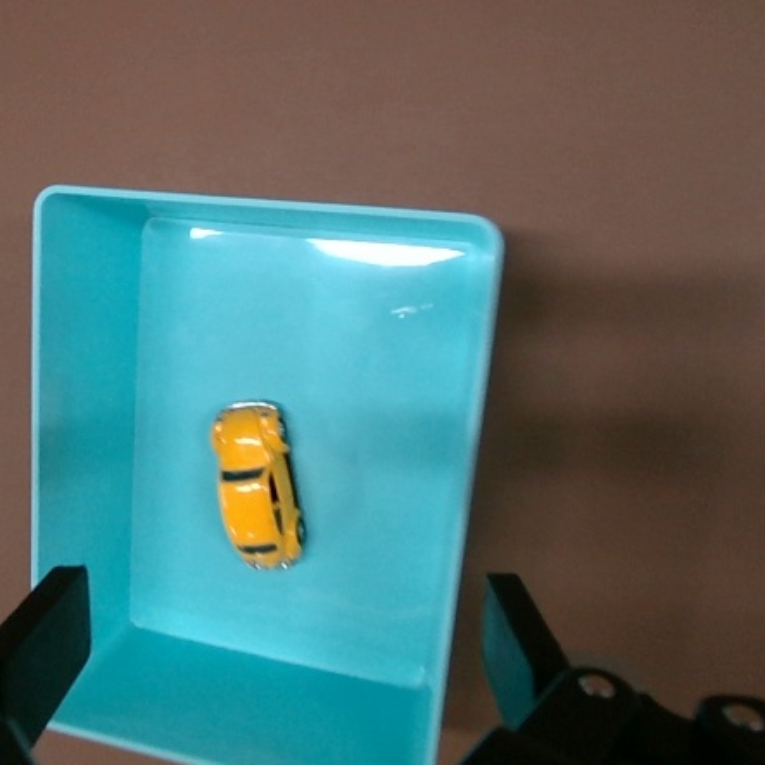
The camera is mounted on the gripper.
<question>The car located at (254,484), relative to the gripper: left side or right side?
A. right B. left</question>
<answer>B</answer>
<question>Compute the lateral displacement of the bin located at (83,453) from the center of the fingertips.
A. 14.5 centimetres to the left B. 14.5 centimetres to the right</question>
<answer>A</answer>
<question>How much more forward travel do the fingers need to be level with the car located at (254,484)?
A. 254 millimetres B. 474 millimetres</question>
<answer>A</answer>
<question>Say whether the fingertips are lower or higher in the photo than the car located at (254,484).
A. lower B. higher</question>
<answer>A</answer>
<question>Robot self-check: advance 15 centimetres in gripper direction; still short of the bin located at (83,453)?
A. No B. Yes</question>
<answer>B</answer>
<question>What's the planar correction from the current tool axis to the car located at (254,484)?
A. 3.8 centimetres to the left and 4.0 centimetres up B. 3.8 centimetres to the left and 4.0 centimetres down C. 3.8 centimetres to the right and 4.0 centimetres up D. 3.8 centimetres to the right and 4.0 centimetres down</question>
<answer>B</answer>
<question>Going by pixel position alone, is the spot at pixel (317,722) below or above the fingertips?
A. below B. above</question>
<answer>A</answer>
